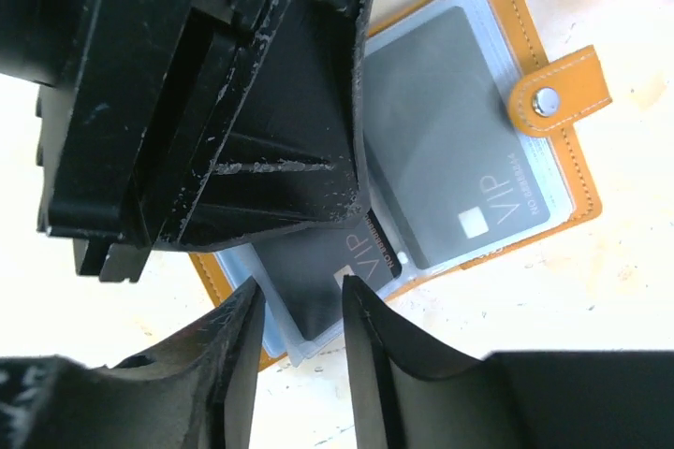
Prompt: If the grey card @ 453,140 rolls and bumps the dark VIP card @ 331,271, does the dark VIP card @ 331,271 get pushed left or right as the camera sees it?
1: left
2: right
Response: 1

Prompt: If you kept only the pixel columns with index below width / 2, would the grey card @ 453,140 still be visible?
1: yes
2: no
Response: 2

